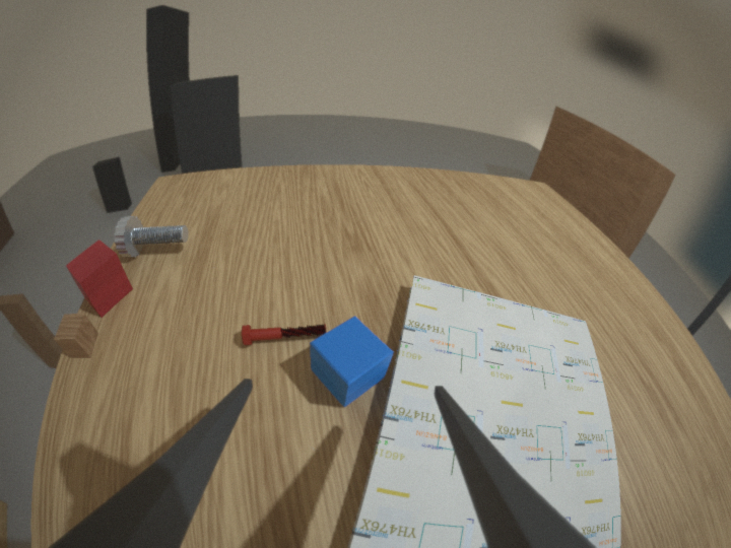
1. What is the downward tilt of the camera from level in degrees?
42°.
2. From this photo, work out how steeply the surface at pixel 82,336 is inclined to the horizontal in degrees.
90°.
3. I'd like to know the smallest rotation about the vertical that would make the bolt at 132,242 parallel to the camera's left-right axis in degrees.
9°.
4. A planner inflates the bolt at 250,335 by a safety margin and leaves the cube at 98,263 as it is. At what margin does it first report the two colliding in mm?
116 mm.
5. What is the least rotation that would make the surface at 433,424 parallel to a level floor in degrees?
0°.
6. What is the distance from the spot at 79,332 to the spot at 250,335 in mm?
130 mm.
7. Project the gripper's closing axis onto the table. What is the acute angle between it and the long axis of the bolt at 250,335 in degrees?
13°.
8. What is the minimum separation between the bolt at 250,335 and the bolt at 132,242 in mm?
107 mm.
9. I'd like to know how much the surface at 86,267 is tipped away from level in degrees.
0°.
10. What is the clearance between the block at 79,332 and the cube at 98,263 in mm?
15 mm.
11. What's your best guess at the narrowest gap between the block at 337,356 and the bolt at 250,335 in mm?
13 mm.
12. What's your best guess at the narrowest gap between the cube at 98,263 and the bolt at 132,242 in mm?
11 mm.
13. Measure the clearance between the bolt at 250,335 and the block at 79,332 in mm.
124 mm.
